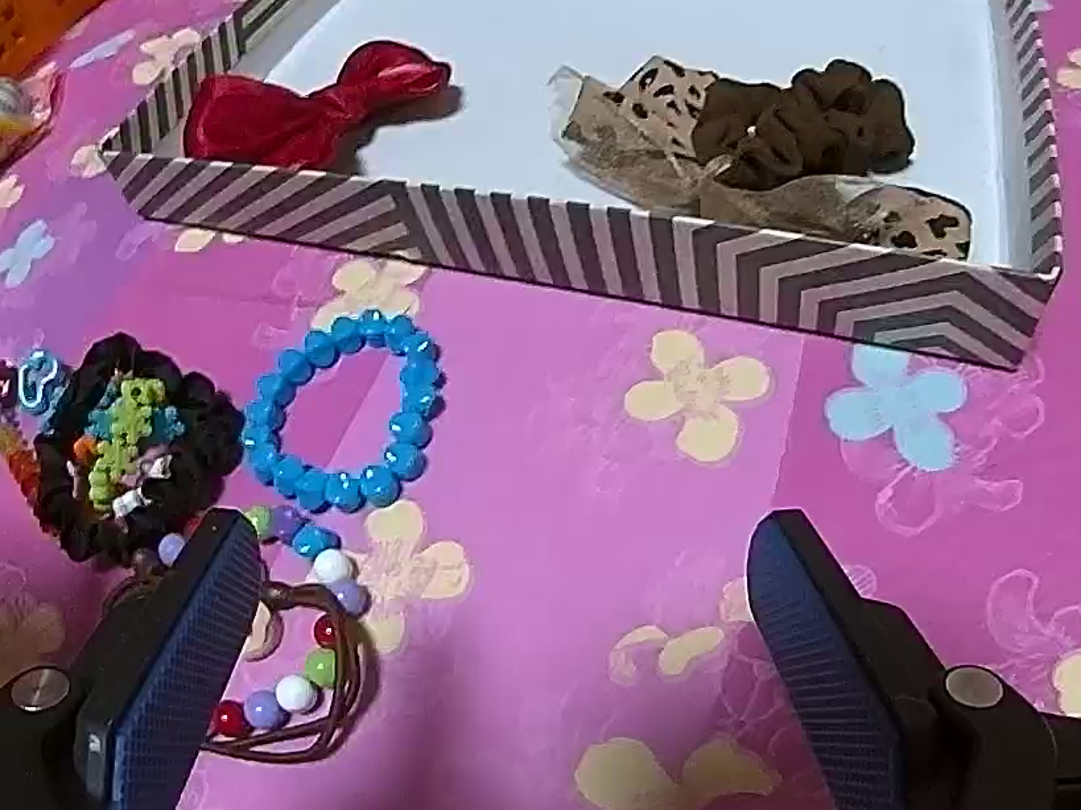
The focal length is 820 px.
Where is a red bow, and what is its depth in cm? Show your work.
Pixel: (313, 106)
Opposite edges: (182, 139), (448, 84)
Size in the image = √((448 - 182)² + (139 - 84)²) = 272 px
True size ≈ 10.3 cm
Depth = focal length · true size / size in the image = 820 · 10.3 / 272 = 31.1 cm
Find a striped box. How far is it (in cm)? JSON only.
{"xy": [615, 232], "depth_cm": 20.5}
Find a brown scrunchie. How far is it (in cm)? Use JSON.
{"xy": [817, 122], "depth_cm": 20.9}
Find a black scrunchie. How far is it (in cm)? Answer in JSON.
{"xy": [141, 443], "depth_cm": 21.4}
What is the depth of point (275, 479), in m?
0.209
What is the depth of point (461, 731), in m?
0.161
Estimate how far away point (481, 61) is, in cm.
33.0
